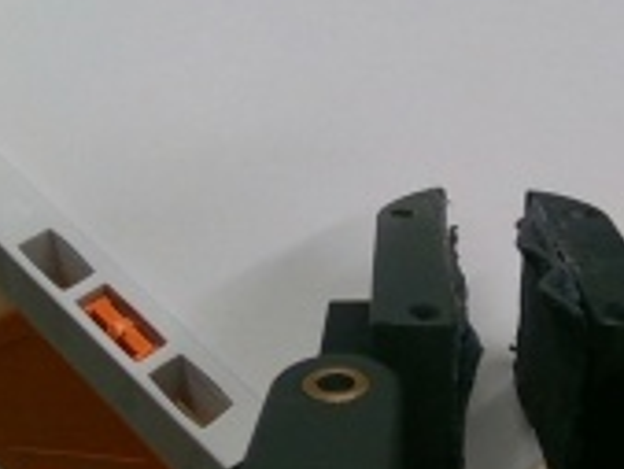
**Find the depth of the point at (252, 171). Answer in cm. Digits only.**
11.9

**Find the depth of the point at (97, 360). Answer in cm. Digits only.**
9.2

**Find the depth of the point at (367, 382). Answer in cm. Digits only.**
6.8

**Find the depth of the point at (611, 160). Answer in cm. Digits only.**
13.3

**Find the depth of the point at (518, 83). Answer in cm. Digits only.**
15.1

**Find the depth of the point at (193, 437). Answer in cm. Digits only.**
8.4

